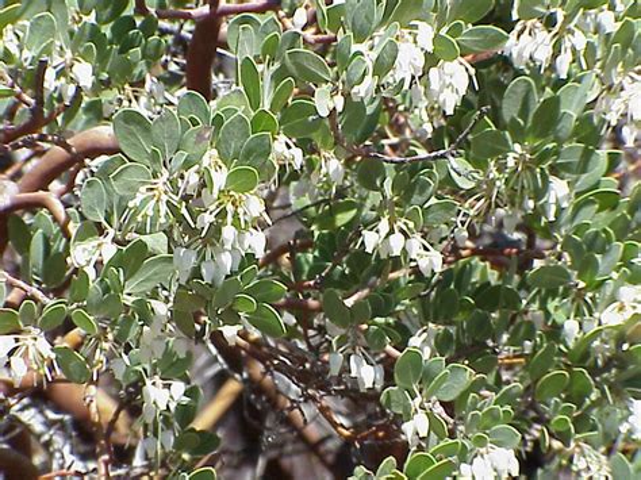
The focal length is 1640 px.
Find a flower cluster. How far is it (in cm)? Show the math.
Pixel: (402, 242)
Edges: (364, 230), (442, 264)
Size in pixels = sqrt((442 - 364)^2 + (264 - 230)^2) = 85 px
Physical size: about 4.2 cm
Distance = focal length * physical size / size in pixels = 1640 * 4.2 / 85 = 81.0 cm
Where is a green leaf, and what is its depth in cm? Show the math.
Pixel: (134, 134)
Edges: (123, 108), (145, 164)
Size in pixels = sqrt((145 - 123)^2 + (164 - 108)^2) = 60 px
Physical size: about 2.6 cm
Distance = focal length * physical size / size in pixels = 1640 * 2.6 / 60 = 71.1 cm
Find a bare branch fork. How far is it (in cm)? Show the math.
Pixel: (430, 153)
Edges: (361, 156), (488, 110)
Size in pixels = sqrt((488 - 361)^2 + (156 - 110)^2) = 135 px
Physical size: about 6.7 cm
Distance = focal length * physical size / size in pixels = 1640 * 6.7 / 135 = 81.4 cm
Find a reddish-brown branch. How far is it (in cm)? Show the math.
Pixel: (66, 158)
Edges: (18, 185), (112, 131)
Size in pixels = sqrt((112 - 18)^2 + (185 - 131)^2) = 108 px
Physical size: about 5.8 cm
Distance = focal length * physical size / size in pixels = 1640 * 5.8 / 108 = 88.1 cm
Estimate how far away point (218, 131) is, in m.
0.73
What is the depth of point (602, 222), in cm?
86.9
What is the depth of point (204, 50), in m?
0.88
